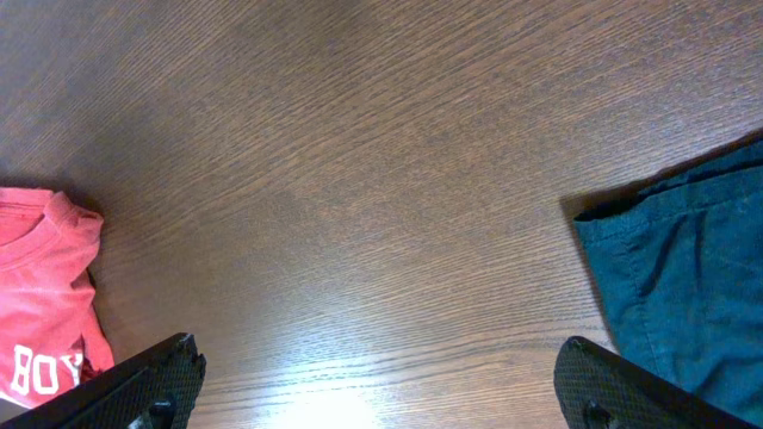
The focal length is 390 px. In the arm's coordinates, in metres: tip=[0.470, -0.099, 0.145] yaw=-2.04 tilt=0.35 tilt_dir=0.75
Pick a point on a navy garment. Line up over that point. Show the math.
Navy garment: at (684, 274)
Where the gripper would land: (461, 198)
Error right in the picture ~ 0.117 m
Error up in the picture ~ -0.028 m
Picture right, in the arm's axes = (cos(yaw), sin(yaw)) = (cos(-2.04), sin(-2.04)) = (-0.452, -0.892)
Picture up, in the arm's axes = (-sin(yaw), cos(yaw)) = (0.892, -0.452)
Move = error right * picture right + error up * picture up = 0.117 * (-0.452, -0.892) + (-0.028) * (0.892, -0.452) = (-0.078, -0.092) m
Goal = tip + move = (0.470, -0.099) + (-0.078, -0.092) = (0.392, -0.191) m
Length of the move = sqrt((-0.078)**2 + (-0.092)**2) = 0.121 m
Lined up to begin with (within 0.02 m)? 0.121 >= 0.02, so no
